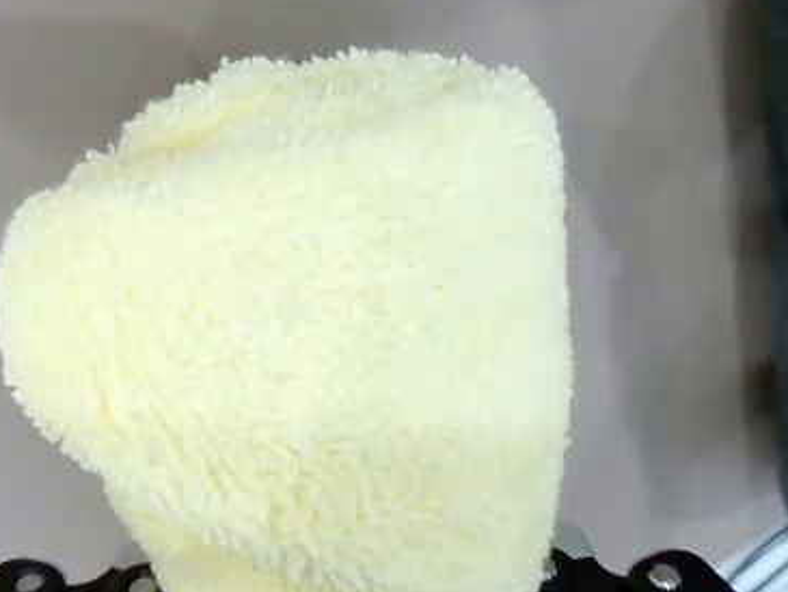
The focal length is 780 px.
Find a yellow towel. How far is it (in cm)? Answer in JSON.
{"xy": [281, 314], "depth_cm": 7.4}
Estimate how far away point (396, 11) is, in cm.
16.1
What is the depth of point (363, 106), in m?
0.083
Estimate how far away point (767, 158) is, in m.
0.203
